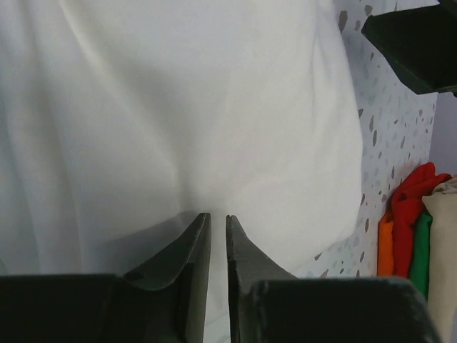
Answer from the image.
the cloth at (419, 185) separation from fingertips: 435 millimeters.
